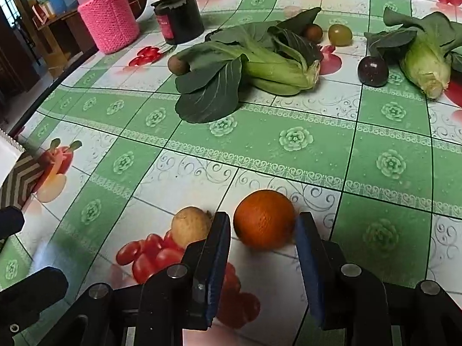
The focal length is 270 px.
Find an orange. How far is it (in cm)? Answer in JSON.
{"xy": [264, 219], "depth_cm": 11.8}
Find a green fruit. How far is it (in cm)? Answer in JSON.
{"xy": [340, 34], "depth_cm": 24.2}
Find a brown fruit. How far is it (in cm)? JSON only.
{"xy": [177, 64], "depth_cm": 25.1}
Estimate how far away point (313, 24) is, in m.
0.25
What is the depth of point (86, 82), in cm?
31.7
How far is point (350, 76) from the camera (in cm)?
21.9
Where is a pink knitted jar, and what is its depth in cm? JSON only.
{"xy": [108, 14], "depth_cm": 30.9}
